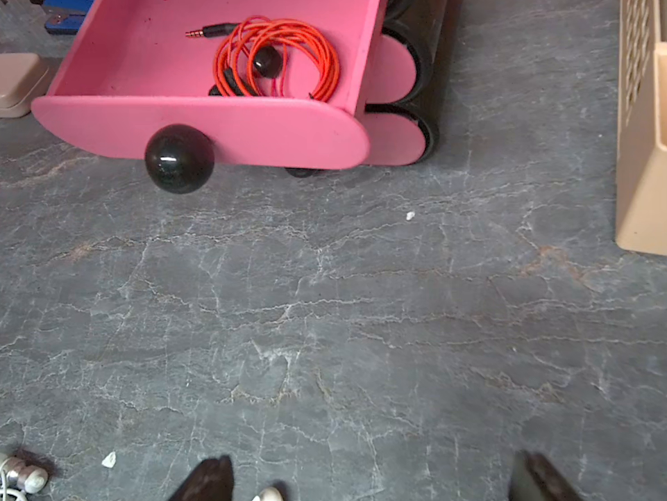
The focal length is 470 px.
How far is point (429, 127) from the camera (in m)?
0.326
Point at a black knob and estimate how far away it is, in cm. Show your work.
Location: (181, 158)
Edge pixels: (169, 191), (190, 127)
Apparent span = √((190 − 169)² + (191 − 127)²) = 67 px
Physical span ≈ 2.9 cm
Distance from the camera = focal length × physical span ÷ apparent span = 470 × 2.9 ÷ 67 = 20.3 cm
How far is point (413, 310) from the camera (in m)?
0.301
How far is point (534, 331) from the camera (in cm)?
27.9
